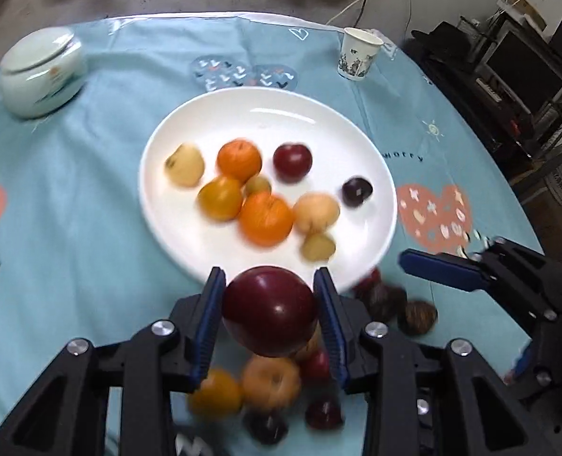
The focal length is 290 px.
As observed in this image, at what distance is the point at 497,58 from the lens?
993 millimetres

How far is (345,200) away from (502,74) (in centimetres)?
148.6

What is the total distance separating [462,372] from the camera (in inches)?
2.26

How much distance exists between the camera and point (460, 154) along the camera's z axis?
417 mm

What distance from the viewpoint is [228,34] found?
0.421 metres

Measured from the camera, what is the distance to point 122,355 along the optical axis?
66 mm

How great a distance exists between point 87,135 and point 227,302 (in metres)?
0.276

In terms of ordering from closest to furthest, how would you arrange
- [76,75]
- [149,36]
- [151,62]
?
[76,75], [151,62], [149,36]

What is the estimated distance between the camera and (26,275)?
179mm

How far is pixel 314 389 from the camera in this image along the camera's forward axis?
213 millimetres

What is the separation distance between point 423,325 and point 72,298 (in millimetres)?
311

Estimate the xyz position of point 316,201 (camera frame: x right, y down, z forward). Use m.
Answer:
(0.030, -0.022, 0.244)

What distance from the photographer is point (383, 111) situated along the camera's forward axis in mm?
421

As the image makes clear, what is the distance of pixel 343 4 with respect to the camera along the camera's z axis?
89.2 cm

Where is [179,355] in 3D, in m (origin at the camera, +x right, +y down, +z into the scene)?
(-0.027, 0.035, 0.069)

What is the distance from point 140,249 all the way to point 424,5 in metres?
1.459

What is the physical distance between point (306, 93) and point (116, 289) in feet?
1.166

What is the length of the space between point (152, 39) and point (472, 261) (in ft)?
1.690

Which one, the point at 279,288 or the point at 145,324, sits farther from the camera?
the point at 145,324

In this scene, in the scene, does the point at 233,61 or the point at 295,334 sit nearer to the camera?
the point at 295,334

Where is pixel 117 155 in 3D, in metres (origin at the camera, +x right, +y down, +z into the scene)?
(-0.168, -0.071, 0.259)

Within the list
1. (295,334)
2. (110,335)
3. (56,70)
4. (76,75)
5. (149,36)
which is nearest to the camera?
(295,334)

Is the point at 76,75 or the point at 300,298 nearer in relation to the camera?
the point at 300,298
